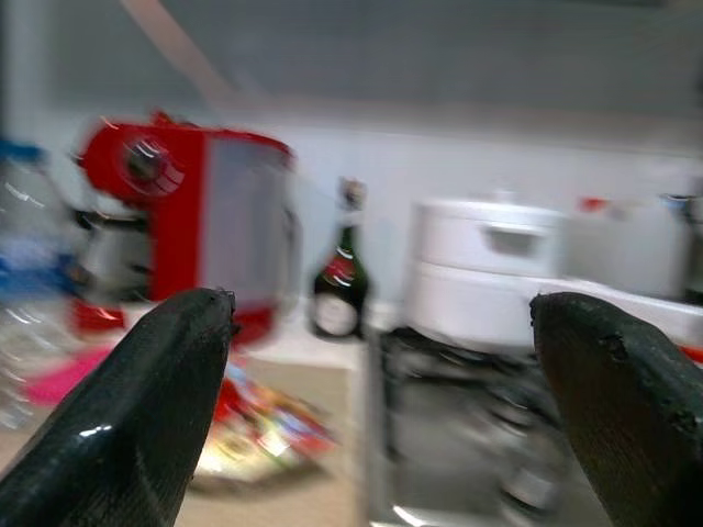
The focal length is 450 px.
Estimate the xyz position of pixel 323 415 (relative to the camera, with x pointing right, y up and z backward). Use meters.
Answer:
(-0.025, -0.143, -0.402)

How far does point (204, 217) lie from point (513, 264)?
368 millimetres

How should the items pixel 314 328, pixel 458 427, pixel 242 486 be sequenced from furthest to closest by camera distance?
pixel 314 328 > pixel 458 427 > pixel 242 486

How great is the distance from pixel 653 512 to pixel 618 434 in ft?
0.035

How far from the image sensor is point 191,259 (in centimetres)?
54.2

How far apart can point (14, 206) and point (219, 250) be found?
24.2 centimetres

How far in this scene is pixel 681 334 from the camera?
362 millimetres

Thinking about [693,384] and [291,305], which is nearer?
[693,384]

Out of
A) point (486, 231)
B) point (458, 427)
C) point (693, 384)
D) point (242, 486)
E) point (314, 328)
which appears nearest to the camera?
point (693, 384)

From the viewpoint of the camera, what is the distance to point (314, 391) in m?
0.460

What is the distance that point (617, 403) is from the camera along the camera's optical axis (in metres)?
0.069

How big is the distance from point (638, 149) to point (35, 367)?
0.955 metres

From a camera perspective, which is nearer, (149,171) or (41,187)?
(41,187)

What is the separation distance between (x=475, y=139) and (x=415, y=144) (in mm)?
110

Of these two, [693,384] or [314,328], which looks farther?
[314,328]

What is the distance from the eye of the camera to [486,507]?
27.1 centimetres

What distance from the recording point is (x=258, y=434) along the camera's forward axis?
28.6cm

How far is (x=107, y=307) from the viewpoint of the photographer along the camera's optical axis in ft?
1.839

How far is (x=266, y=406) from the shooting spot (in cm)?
31.1

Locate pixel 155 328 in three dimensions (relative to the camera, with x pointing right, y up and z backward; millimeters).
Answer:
(-32, -11, -72)

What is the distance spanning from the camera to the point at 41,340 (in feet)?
1.081

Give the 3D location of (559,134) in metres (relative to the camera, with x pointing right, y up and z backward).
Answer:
(0.388, 0.231, -0.816)

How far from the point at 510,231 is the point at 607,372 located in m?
0.435
